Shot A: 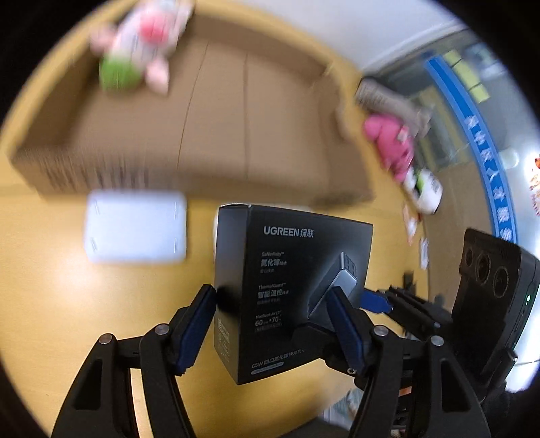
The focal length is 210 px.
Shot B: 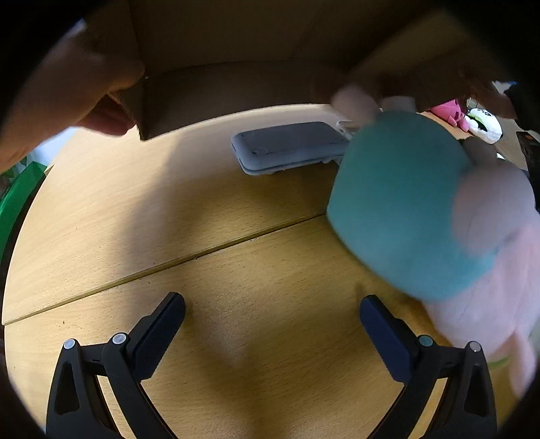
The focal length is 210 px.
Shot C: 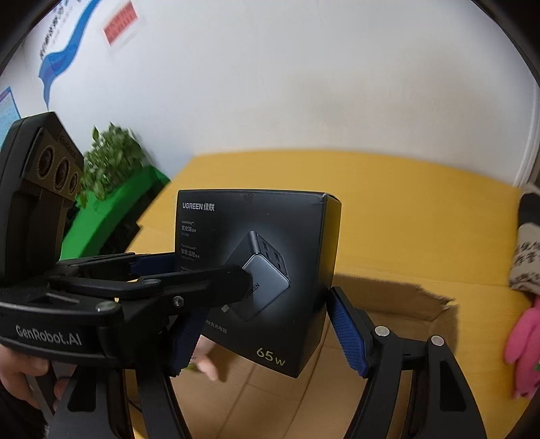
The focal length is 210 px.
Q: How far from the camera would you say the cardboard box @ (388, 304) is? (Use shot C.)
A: 26.1 cm
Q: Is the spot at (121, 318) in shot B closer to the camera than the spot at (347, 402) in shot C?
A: yes
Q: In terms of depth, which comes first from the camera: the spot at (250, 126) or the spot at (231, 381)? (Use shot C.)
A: the spot at (231, 381)
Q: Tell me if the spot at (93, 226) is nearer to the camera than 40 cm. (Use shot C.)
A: no
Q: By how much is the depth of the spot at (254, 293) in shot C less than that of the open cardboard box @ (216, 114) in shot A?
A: 14.0 cm
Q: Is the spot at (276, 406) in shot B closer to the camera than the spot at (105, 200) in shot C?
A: yes
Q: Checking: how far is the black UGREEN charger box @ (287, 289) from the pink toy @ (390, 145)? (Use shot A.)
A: 56.7 cm
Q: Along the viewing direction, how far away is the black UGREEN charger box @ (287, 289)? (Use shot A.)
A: 10.1 cm
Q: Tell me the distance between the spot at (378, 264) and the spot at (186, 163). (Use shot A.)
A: 43.4 cm
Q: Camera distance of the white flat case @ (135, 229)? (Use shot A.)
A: 16.4 cm
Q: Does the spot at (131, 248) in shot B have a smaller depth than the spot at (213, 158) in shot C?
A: yes
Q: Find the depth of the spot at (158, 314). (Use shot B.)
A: 8.3 cm
